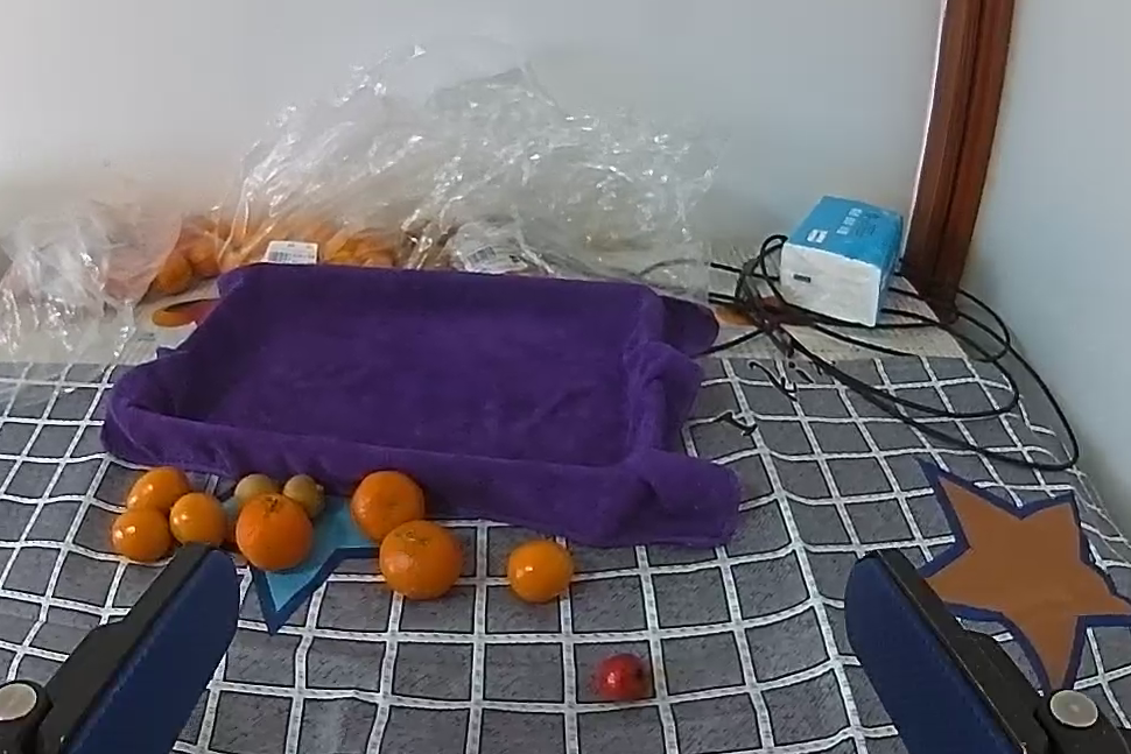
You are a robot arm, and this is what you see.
depth to the small red fruit (millimetres) ... 293
the orange located at (420,558) real width (millimetres) ... 41
the orange located at (420,558) distance from lens (millimetres) ... 336
